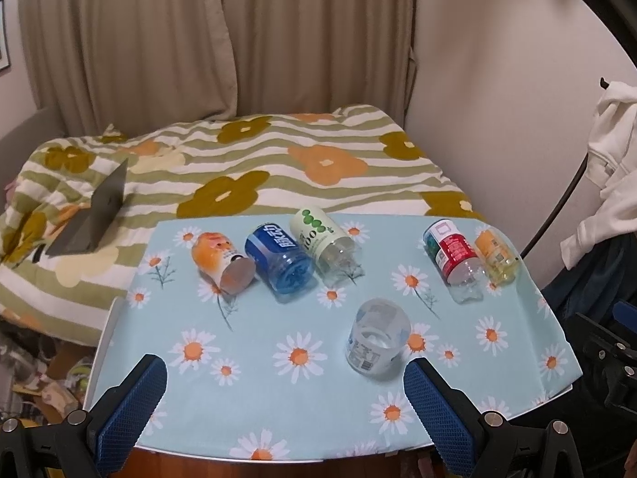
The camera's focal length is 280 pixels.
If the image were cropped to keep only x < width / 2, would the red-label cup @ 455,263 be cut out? Yes
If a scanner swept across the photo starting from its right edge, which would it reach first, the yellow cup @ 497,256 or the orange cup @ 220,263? The yellow cup
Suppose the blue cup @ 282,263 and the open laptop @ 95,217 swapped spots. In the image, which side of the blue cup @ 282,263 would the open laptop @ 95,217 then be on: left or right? Right
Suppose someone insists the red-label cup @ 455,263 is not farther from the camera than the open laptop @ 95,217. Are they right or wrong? Right
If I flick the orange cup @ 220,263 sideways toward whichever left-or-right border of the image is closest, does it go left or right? Left
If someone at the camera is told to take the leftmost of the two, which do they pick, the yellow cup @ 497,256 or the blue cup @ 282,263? The blue cup
